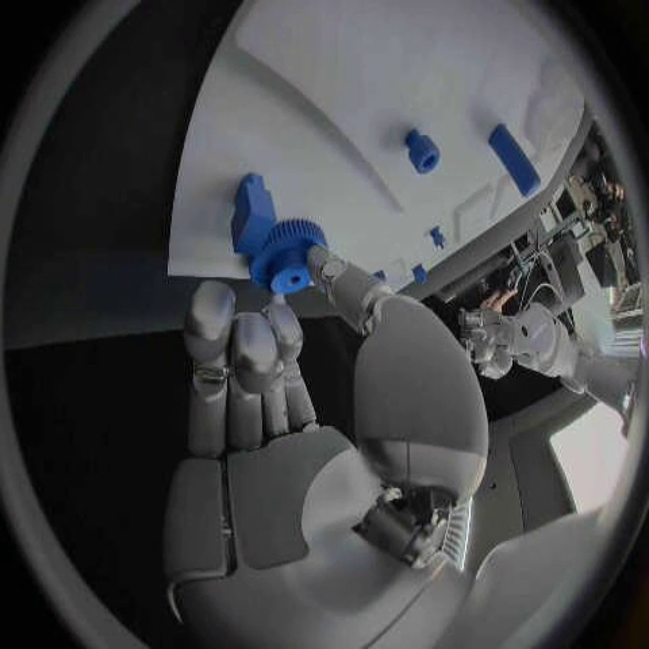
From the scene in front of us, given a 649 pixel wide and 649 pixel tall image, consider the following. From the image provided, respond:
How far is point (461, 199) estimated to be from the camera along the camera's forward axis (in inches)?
5.44

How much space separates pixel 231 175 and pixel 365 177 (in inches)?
3.04

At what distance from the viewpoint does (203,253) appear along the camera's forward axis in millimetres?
102

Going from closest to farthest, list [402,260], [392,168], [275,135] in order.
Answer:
[275,135], [392,168], [402,260]

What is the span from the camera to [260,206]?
0.068 m

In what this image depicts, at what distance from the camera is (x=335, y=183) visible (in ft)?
0.314

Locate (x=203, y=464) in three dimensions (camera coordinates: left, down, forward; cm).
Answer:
(4.9, 4.8, 6.1)

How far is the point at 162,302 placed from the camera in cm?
12.9

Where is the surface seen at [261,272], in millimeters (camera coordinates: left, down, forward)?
(40, -29, 122)

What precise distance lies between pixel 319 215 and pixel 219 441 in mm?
121

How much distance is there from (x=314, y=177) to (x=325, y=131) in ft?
0.077

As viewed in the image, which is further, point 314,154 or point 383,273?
point 383,273

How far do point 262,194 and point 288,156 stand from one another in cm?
2.0

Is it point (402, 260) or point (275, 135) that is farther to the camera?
point (402, 260)

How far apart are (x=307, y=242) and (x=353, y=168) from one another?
0.047 metres

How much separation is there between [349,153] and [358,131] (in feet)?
0.064

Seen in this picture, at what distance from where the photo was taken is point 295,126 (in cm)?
6.1

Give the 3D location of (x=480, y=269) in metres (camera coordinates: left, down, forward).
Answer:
(-1.310, -0.358, 1.114)

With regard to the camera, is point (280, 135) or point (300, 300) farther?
point (300, 300)

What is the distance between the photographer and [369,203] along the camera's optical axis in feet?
0.392

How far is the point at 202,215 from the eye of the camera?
0.262 feet

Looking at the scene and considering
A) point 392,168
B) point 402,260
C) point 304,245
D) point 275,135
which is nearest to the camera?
point 275,135

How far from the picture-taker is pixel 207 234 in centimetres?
9.2
